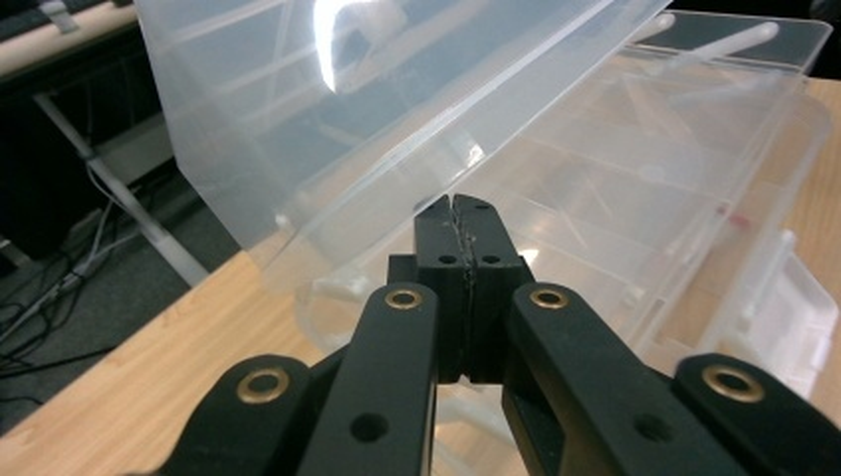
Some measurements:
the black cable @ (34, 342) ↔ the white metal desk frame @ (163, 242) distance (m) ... 0.46
